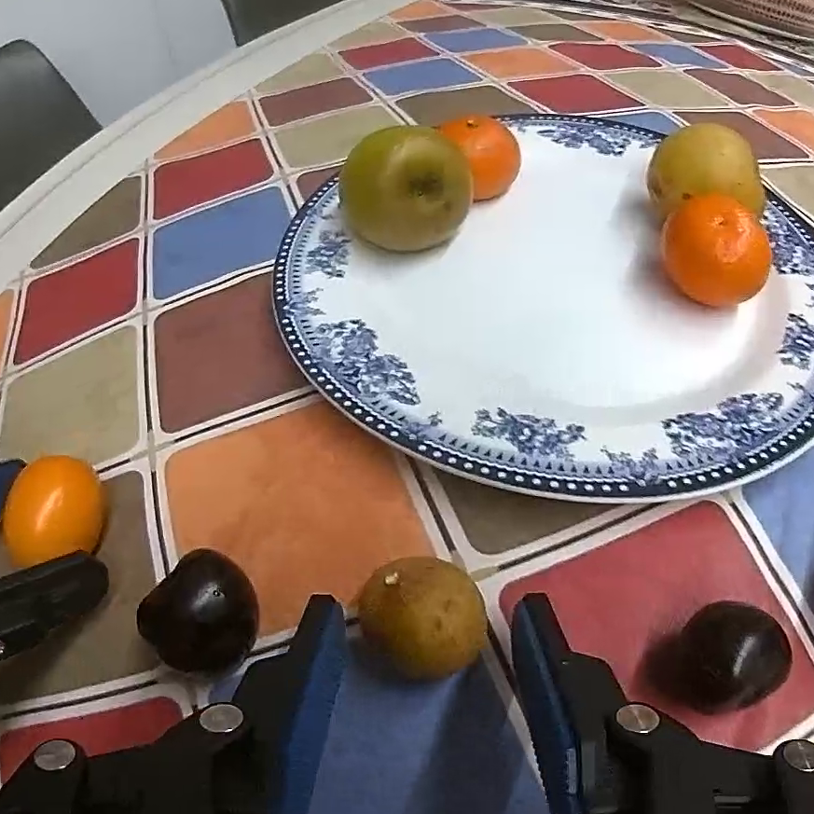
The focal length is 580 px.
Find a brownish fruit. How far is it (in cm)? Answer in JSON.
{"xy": [424, 616], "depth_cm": 11.1}
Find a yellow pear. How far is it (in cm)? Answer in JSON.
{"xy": [704, 168], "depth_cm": 17.4}
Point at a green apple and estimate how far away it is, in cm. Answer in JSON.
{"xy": [407, 199], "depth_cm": 18.1}
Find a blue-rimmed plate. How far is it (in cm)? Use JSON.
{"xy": [550, 457], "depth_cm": 14.2}
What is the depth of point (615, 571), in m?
0.137
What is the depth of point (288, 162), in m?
0.268
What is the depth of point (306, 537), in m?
0.149
